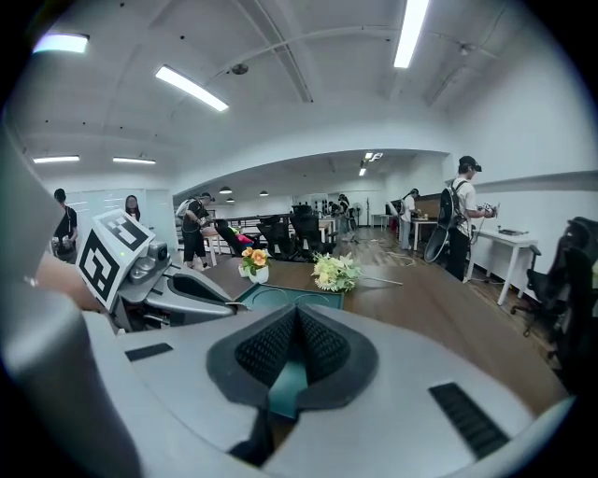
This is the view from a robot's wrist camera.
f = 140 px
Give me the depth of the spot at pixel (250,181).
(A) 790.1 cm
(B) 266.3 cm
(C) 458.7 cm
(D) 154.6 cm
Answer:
(C)
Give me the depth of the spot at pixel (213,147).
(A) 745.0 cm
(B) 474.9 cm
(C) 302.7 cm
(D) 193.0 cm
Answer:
(C)
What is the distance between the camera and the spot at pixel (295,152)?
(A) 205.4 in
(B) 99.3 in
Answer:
(B)
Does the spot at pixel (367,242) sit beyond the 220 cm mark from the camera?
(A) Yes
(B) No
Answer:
(A)
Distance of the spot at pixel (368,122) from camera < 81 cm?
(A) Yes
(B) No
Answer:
(B)
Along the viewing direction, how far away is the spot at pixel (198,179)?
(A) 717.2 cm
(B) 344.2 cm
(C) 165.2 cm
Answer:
(B)
